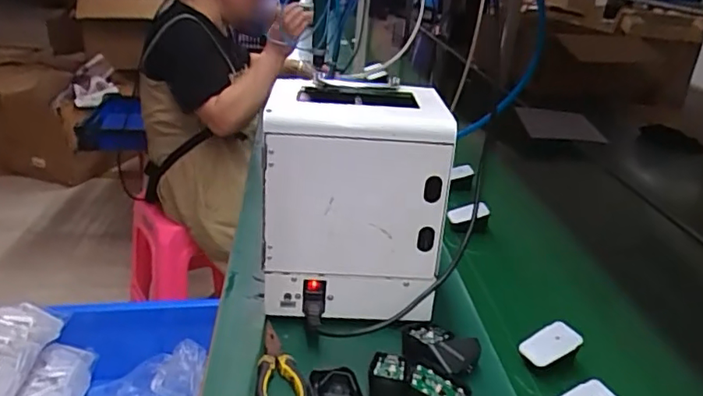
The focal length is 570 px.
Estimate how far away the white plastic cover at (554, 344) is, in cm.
68.1
